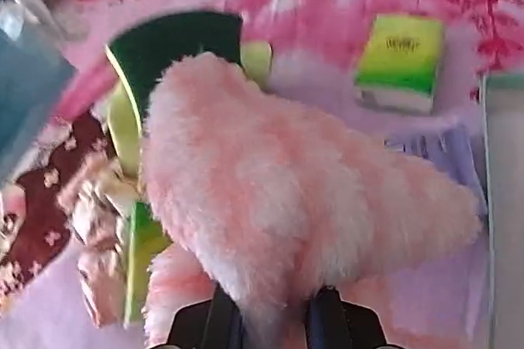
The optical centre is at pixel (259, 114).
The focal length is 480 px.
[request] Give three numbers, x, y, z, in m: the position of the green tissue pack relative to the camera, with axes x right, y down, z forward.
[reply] 0.075, -0.047, 0.269
